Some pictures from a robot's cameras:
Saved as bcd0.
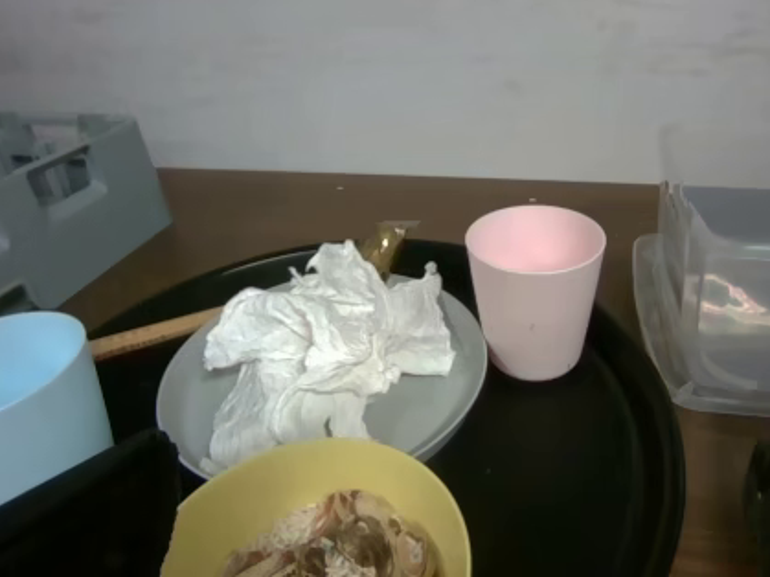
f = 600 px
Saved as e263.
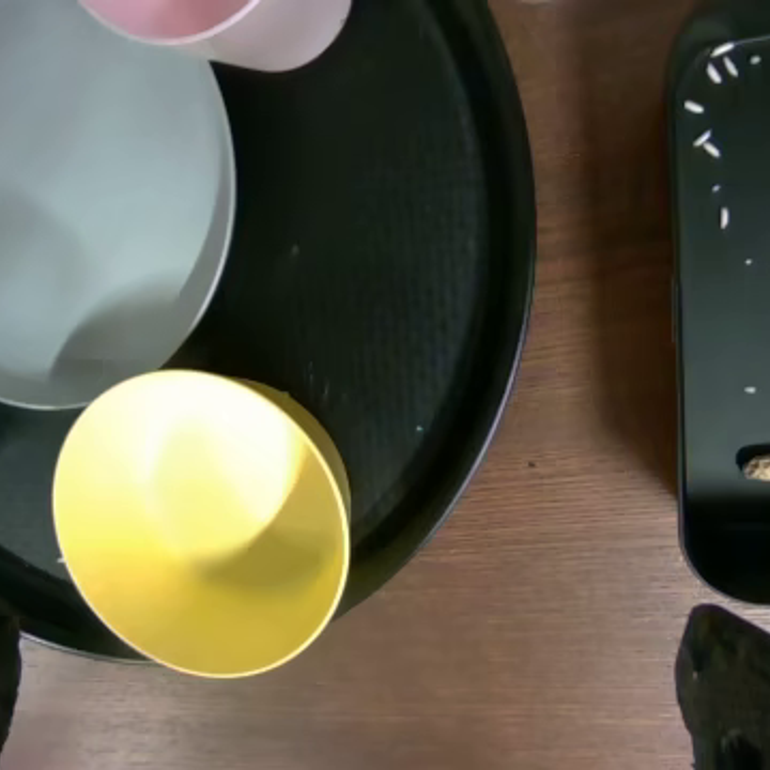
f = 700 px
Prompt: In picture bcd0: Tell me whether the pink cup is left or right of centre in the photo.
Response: Right

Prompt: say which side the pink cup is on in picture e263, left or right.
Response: Left

